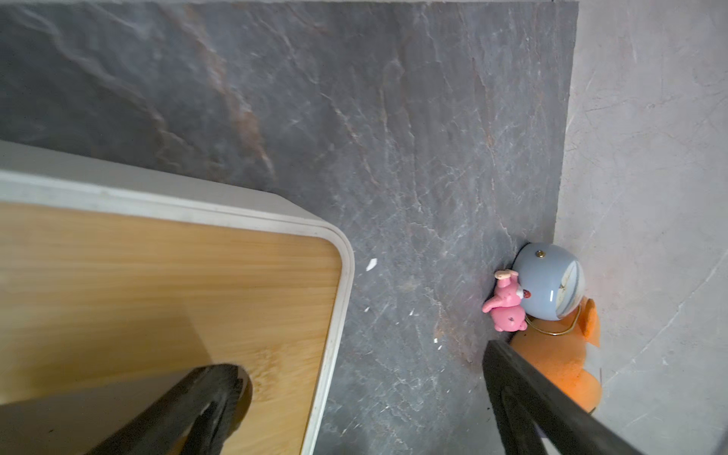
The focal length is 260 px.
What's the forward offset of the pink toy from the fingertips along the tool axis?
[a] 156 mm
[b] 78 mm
[a] 156 mm
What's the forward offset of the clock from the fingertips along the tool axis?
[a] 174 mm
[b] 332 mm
[a] 174 mm
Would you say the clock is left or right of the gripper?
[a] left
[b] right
[b] right
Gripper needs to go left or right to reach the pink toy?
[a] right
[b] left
[a] right
